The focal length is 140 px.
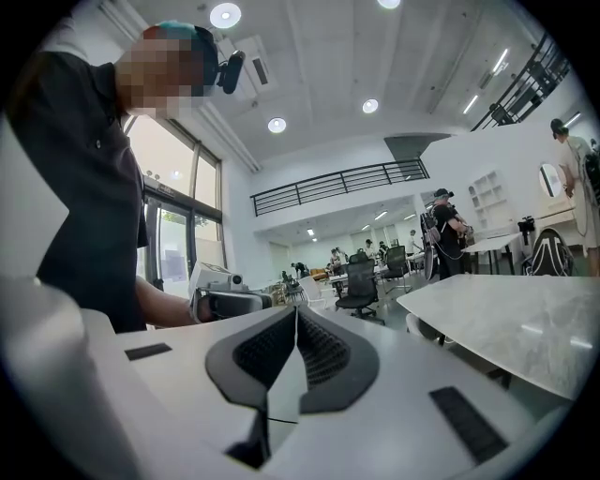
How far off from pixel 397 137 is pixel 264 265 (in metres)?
6.986

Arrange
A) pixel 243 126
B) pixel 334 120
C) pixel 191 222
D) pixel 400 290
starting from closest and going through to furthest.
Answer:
pixel 191 222, pixel 400 290, pixel 243 126, pixel 334 120

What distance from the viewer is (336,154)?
14.591 feet

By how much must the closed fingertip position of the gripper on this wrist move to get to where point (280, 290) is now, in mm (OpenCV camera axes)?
(-650, 1826, 4669)

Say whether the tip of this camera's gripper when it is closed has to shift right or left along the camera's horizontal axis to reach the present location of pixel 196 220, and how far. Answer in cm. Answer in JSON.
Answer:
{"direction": "left", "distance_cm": 217.4}

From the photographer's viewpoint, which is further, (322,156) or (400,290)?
(322,156)

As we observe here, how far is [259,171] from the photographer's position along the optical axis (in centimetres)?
484.1

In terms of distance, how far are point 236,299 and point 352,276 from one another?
2402 mm

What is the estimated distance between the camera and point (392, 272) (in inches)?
105.18

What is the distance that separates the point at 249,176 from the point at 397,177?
519.4 centimetres

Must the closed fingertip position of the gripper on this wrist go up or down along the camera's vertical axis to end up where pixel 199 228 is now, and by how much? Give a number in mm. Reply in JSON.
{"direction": "up", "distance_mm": 235}

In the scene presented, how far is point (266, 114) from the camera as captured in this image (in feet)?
11.183

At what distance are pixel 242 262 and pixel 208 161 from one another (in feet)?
9.628

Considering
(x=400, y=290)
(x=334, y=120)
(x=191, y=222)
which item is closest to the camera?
(x=191, y=222)

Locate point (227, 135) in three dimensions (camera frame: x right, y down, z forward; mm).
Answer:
(-1943, -2735, 3094)

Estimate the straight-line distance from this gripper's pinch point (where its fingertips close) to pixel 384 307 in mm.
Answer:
2884

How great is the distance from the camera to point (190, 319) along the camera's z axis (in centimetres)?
19.9

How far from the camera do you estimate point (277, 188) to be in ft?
14.874

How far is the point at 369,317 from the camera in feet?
5.919

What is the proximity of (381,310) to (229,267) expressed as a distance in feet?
10.875

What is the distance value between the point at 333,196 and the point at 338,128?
2649 mm

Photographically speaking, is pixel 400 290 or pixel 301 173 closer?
pixel 400 290

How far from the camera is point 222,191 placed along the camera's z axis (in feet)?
11.336

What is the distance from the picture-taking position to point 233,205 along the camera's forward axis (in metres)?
3.547

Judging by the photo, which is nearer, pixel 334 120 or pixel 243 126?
pixel 243 126

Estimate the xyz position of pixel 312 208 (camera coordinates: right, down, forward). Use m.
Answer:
(0.395, -0.848, 4.186)

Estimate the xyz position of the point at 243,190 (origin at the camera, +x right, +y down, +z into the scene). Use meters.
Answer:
(-1.777, -1.457, 4.191)
